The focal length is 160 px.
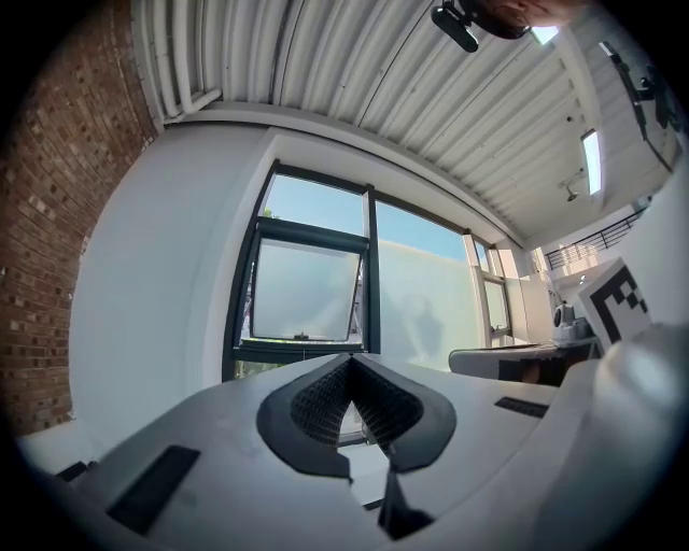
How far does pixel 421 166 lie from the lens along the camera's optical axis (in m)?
1.358

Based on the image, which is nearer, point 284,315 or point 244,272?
point 244,272

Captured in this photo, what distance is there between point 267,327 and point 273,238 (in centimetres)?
70.0

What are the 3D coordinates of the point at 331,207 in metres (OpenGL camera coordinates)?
(-0.149, 0.615, -1.421)

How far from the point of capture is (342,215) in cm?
143.6

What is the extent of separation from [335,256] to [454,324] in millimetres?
1439

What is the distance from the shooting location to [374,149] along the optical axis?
4.075ft

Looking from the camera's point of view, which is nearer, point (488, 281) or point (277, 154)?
point (277, 154)

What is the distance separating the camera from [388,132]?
1244 mm

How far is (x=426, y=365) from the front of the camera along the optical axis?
4.145 feet

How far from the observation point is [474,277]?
187.4cm

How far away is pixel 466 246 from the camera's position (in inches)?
79.78

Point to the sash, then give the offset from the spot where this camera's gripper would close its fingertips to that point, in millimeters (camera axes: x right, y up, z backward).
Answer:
[305, 291], offset (-343, -81, -1156)

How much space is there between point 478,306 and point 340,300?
1804mm

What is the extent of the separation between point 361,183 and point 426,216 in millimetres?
900

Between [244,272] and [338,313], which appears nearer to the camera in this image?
[244,272]

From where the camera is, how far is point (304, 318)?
1274mm

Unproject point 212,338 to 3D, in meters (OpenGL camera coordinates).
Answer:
(-0.628, -0.300, -0.602)
